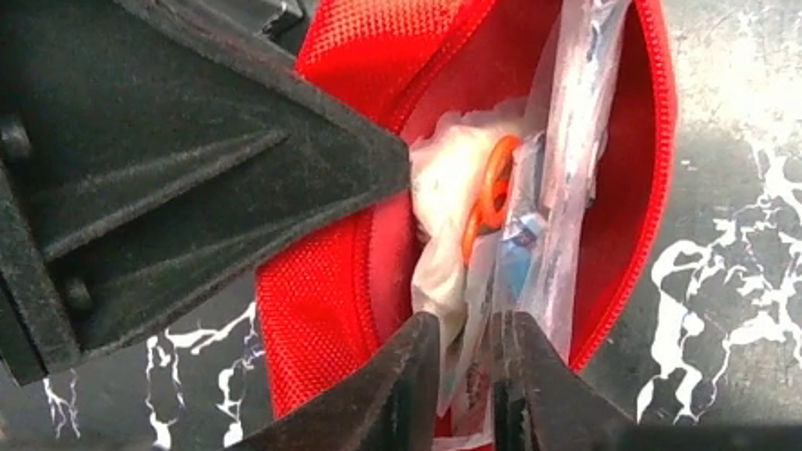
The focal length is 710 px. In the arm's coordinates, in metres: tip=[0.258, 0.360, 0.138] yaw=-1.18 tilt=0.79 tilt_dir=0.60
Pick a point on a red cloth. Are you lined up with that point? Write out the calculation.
Red cloth: at (435, 19)
Spot straight below the gripper: (492, 296)
Offset right in the image ≈ -0.005 m
Offset up in the image ≈ 0.062 m
Image right, in the arm's axes = (cos(yaw), sin(yaw)) = (cos(-1.18), sin(-1.18)) = (0.381, -0.925)
Image up, in the arm's axes = (-sin(yaw), cos(yaw)) = (0.925, 0.381)
Move = offset right × image right + offset up × image up = -0.005 × (0.381, -0.925) + 0.062 × (0.925, 0.381) = (0.055, 0.028) m
Goal = tip + move = (0.258, 0.360) + (0.055, 0.028) = (0.313, 0.388) m
Length of the move = √(0.055² + 0.028²) = 0.062 m
Lined up (within 0.02 m)? 0.062 ≥ 0.02, so no
